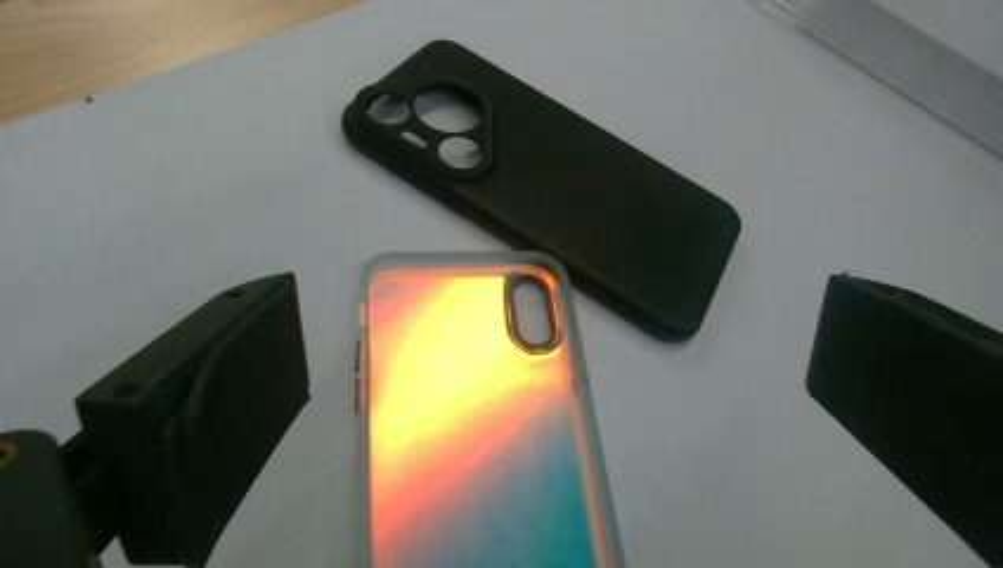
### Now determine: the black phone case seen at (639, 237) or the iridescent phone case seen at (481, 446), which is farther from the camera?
It's the black phone case.

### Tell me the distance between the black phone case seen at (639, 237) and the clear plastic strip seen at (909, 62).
Straight line: 276 mm.

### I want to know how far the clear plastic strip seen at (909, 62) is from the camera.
Around 332 mm.

